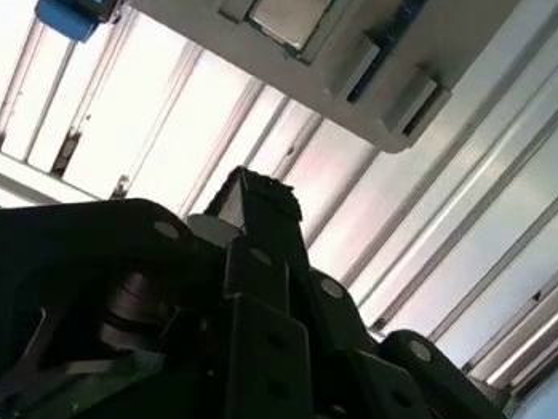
<question>Guess how far the spot at pixel [90, 274] is from the lens. Give it in centimetres. Number only.</question>
<answer>9.9</answer>
<question>Please estimate how far the spot at pixel [259, 226] lies from the spot at pixel [224, 24]. Give it in centimetres. Number only.</question>
<answer>22.0</answer>
<question>Give me the direct distance from the spot at pixel [243, 112] to the spot at pixel [3, 152]. Give it in centimetres. Number only.</question>
<answer>14.9</answer>
<question>How far does the spot at pixel [240, 79] sit from the spot at pixel [130, 79], in centimetres? Number only.</question>
<answer>6.3</answer>
<question>From the camera's point of view, which is nearer: the spot at pixel [3, 152] or the spot at pixel [259, 226]?</question>
<answer>spot at pixel [259, 226]</answer>
<question>I want to know how far the spot at pixel [130, 79] is from the camera. Give it in centimetres. Number only.</question>
<answer>35.9</answer>
<question>How much distance separates the camera from the spot at pixel [224, 24], in centimetres? Number only.</question>
<answer>33.7</answer>
<question>Compute the depth of the spot at pixel [243, 112] in camera coordinates. Give it in centimetres. Number only.</question>
<answer>37.2</answer>
